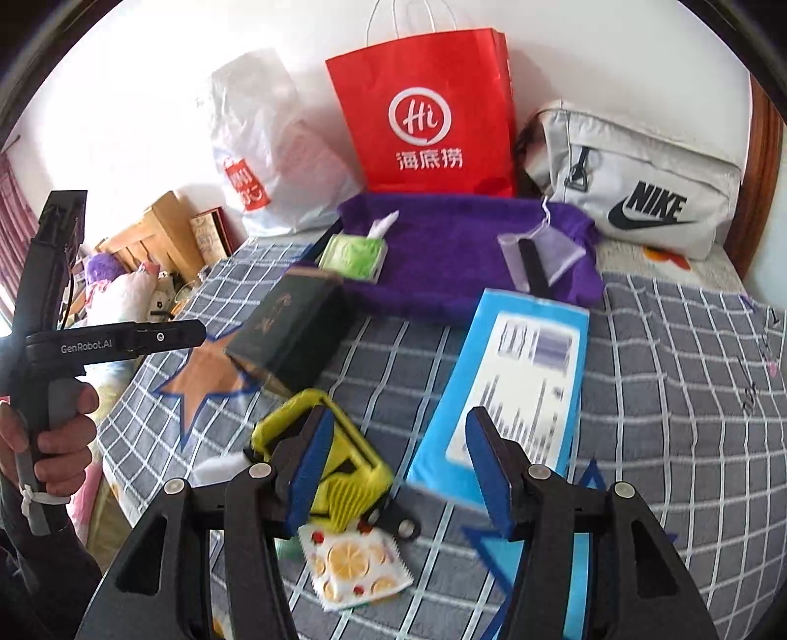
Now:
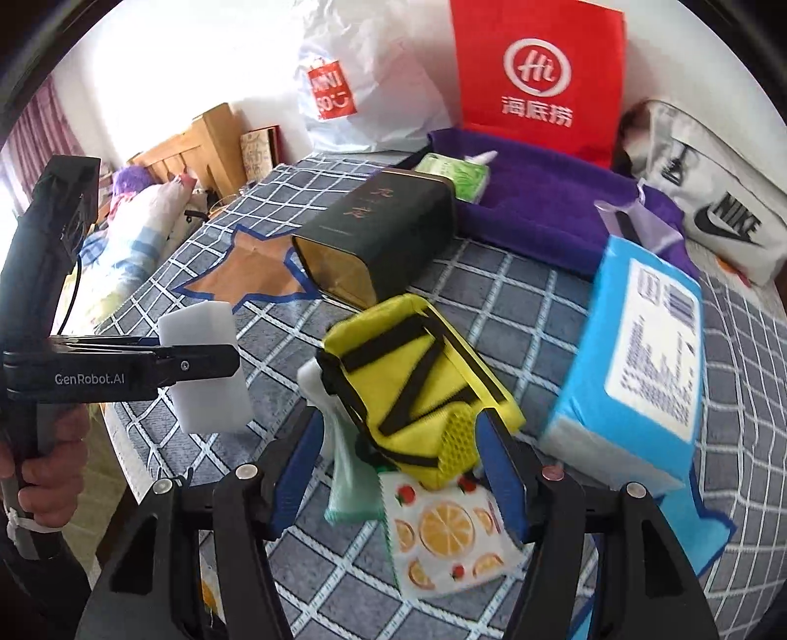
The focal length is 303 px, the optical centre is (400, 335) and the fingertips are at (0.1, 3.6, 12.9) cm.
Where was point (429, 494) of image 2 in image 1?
[334, 536]
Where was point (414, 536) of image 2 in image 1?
[325, 566]
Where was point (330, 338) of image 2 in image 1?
[254, 435]
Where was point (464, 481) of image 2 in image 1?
[362, 525]
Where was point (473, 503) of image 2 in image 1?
[369, 541]
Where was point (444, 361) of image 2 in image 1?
[333, 441]
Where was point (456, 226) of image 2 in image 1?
[354, 310]
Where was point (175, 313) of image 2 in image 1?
[158, 412]
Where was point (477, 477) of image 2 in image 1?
[371, 522]
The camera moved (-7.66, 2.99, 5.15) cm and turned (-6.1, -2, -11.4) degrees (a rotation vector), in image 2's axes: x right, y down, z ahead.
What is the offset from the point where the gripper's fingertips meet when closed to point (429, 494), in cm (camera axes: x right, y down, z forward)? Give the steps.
Match in image 1: (334, 536)
Lens distortion: too large to triangulate
Depth: about 13.1 cm
Right of the camera: about 1.4 cm
Down from the camera: about 7.6 cm
From the fingertips = (right, down, depth) - fingertips = (1.4, 7.6, 13.1) - (0.1, 3.6, 12.9) = (1.3, 4.0, 0.2) cm
Would the fingertips close on that exact spot? no
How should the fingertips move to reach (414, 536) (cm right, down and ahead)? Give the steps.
Match in image 1: (325, 566)
Lens distortion: too large to triangulate
Depth: about 11.6 cm
Right of the camera: about 0.7 cm
Down from the camera: about 9.2 cm
From the fingertips = (right, down, depth) - fingertips = (0.7, 9.2, 11.6) - (0.1, 3.6, 12.9) = (0.6, 5.6, -1.3) cm
Would the fingertips close on that exact spot? no
